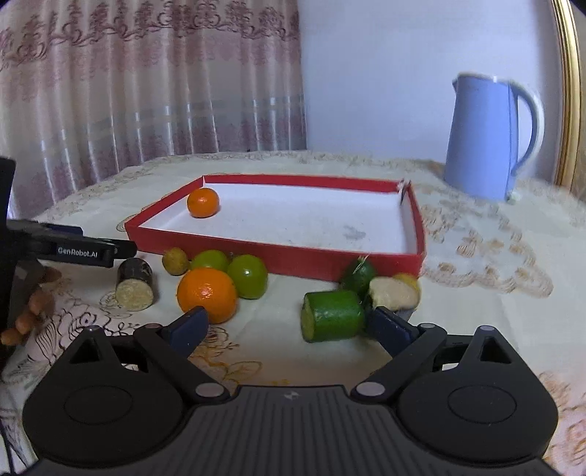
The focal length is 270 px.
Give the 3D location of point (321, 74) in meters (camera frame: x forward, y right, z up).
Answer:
(1.157, 0.152, 0.834)

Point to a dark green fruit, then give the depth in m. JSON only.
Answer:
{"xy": [359, 275], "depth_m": 0.182}

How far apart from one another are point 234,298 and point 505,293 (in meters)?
0.236

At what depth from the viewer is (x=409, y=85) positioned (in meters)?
0.913

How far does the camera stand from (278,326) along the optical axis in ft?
0.614

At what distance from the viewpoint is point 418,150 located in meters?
1.024

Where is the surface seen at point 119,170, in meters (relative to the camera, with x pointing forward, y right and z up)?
(0.827, -0.619, 0.264)

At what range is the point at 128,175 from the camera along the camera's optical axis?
65.9 cm

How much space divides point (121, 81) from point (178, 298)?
1025 mm

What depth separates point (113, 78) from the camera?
693 millimetres

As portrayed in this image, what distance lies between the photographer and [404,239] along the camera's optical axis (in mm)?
279

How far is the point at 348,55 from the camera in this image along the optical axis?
1.017 m

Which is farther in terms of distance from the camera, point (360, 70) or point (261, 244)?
point (360, 70)

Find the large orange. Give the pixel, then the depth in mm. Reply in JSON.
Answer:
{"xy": [207, 293], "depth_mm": 171}

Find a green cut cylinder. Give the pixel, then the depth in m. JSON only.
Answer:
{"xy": [333, 320], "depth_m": 0.160}

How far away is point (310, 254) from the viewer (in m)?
0.214

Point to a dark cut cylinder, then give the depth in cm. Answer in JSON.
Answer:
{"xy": [134, 284], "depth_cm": 18.9}

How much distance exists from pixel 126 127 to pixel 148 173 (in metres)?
0.410

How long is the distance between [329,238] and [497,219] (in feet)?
0.885

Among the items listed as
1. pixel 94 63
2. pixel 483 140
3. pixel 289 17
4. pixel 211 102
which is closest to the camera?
pixel 483 140

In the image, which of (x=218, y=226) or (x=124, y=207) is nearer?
(x=218, y=226)
